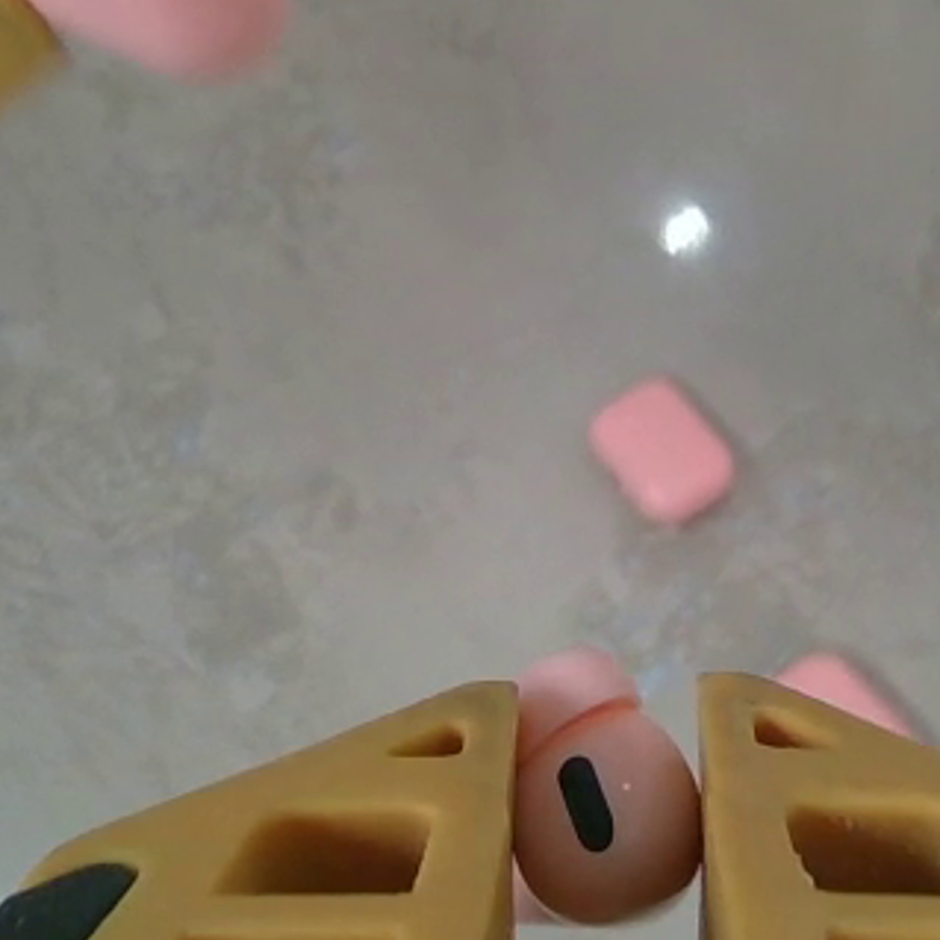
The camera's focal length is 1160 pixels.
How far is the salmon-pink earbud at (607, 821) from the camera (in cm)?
8.8
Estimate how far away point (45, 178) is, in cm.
59.1
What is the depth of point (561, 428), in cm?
49.6
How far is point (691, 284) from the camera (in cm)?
53.9
